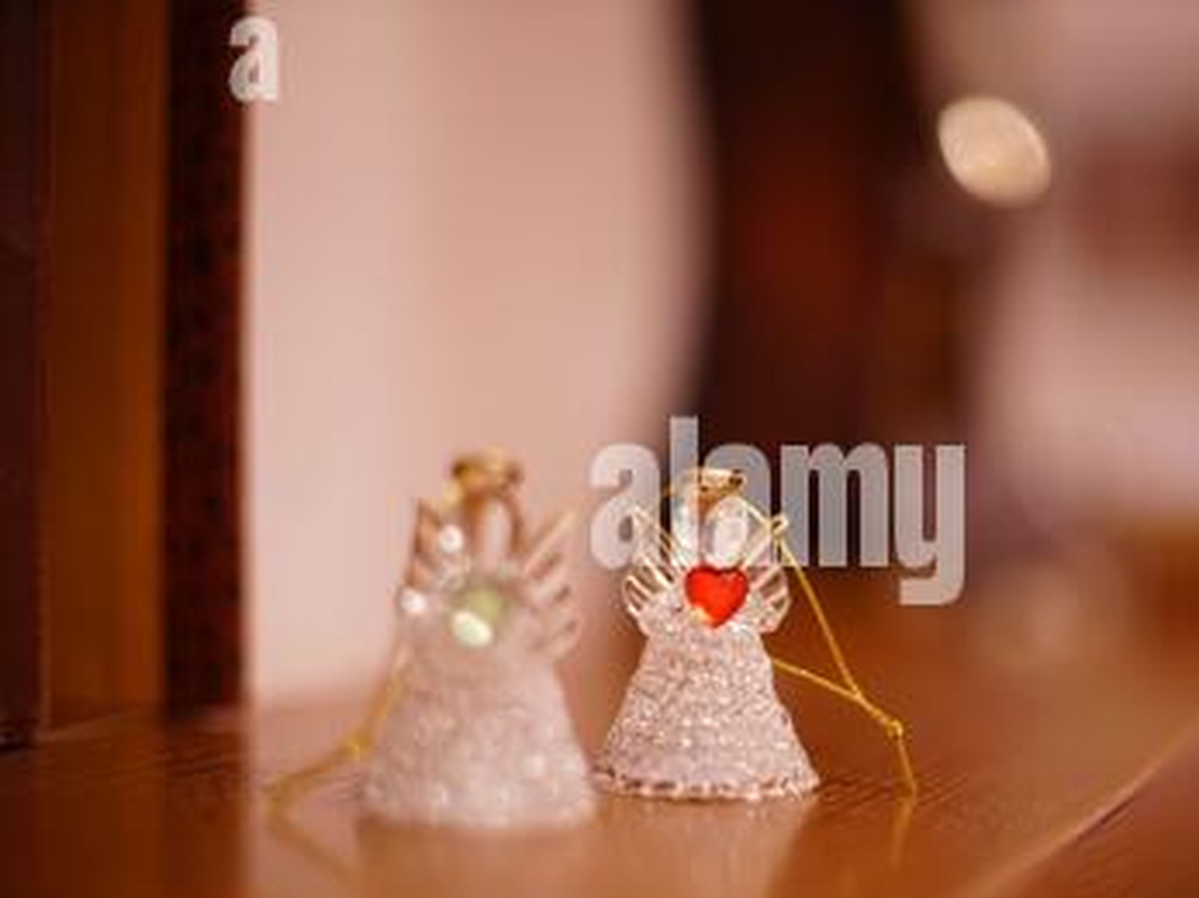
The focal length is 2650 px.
lens-to-angel wing at (551, 585) distance: 397 millimetres
measured depth of the angel with red heart at (706, 654): 421 millimetres
the angel wing at (551, 585) to the angel with red heart at (706, 654) dist: 35 millimetres
the gold wire loop at (817, 609) depth (from camera): 411 millimetres
